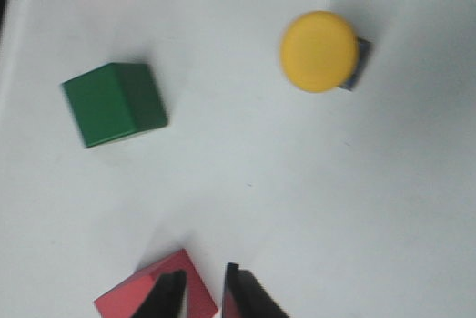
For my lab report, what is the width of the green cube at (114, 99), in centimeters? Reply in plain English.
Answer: The width across the green cube at (114, 99) works out to 6.1 cm.
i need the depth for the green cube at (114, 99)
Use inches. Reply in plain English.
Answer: The range from the camera to the green cube at (114, 99) is 11.5 in.
